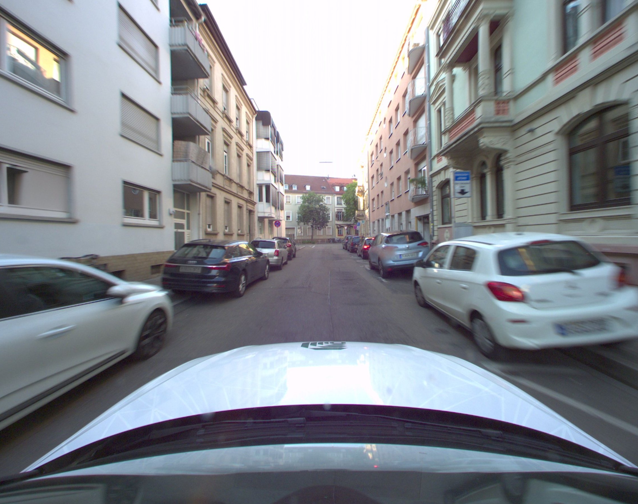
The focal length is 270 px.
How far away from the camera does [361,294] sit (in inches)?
279

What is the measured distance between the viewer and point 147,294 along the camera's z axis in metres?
3.66

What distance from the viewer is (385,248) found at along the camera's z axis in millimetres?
9668

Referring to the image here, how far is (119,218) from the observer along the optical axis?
812 centimetres

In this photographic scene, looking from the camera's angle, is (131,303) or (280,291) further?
(280,291)

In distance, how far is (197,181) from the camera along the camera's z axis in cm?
1154

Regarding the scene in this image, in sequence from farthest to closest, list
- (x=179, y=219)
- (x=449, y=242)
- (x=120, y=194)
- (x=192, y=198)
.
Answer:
(x=192, y=198), (x=179, y=219), (x=120, y=194), (x=449, y=242)

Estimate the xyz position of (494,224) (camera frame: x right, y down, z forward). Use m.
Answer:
(6.01, -0.94, 9.35)

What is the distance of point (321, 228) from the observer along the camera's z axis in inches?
2453

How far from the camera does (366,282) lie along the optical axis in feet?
28.7

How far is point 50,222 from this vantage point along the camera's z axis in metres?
6.14

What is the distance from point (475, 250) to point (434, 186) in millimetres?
11733

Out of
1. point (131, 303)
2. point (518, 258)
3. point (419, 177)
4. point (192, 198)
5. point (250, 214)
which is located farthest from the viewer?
point (250, 214)

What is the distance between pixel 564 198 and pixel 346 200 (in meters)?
55.9

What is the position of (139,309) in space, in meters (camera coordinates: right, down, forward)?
(-2.19, 0.69, 3.39)

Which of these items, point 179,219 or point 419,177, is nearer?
point 179,219

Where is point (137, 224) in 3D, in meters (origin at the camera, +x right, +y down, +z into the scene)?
(-5.87, -0.90, 8.86)

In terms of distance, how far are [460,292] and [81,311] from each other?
446 centimetres

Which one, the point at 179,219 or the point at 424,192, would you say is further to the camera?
the point at 424,192

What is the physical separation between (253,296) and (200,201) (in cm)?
798

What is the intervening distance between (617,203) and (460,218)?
6.16m

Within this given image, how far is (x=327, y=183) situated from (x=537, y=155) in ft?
215

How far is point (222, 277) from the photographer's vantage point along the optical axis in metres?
6.50
